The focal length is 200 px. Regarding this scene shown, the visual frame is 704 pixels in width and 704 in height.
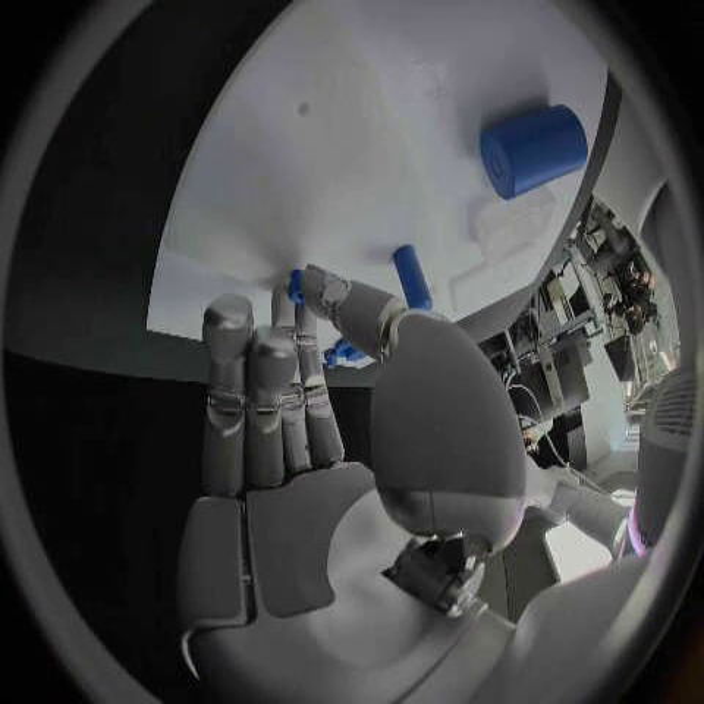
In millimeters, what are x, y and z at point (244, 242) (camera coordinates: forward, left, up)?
(96, 57, 49)

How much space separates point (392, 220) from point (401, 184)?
22mm

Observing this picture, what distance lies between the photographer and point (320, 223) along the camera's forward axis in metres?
0.102

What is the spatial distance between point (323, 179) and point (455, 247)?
13.2 centimetres

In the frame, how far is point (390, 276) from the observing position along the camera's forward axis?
0.163 m

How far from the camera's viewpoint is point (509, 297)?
0.300 metres

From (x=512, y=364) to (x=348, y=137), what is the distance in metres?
1.462

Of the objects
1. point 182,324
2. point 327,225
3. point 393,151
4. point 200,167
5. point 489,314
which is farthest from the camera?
point 489,314

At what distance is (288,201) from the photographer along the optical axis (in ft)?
0.280

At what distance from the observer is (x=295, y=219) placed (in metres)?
0.095

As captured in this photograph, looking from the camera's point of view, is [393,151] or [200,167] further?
[393,151]

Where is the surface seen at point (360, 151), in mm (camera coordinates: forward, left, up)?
(74, -6, 74)

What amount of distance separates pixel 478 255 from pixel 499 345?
137.9 centimetres

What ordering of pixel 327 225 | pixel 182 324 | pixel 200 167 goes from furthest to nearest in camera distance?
pixel 182 324 → pixel 327 225 → pixel 200 167

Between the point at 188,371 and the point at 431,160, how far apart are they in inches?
13.80

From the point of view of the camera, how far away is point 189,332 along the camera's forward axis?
165mm

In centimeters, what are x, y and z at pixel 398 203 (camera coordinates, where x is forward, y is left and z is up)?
(10.3, -3.1, 7.1)

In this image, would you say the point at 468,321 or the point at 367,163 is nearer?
the point at 367,163

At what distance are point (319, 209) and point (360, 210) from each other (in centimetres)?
2.4

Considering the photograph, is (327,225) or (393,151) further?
(327,225)

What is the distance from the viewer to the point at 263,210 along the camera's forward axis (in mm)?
85

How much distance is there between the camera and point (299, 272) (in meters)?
0.123

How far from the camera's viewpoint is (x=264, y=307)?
0.555 ft
